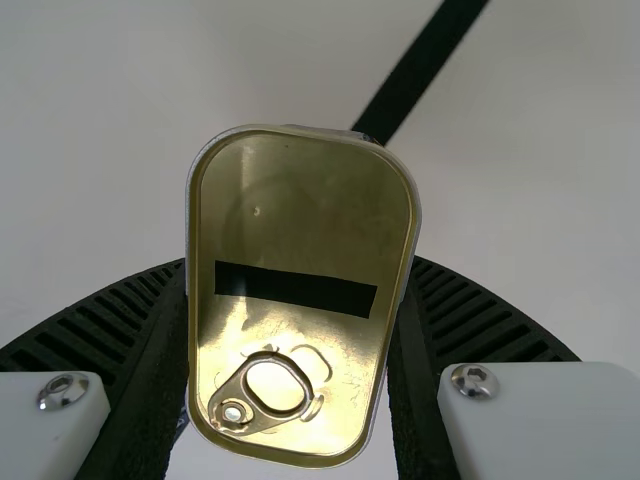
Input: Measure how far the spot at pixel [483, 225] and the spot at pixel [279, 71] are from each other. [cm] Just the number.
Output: 13.2
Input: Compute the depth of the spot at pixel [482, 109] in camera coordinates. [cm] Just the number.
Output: 19.6
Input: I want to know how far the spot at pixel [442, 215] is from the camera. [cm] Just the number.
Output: 20.7
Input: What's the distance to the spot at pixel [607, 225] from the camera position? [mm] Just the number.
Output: 202
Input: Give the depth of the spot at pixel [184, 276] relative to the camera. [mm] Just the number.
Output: 106
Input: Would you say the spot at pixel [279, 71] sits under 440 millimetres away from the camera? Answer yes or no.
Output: yes
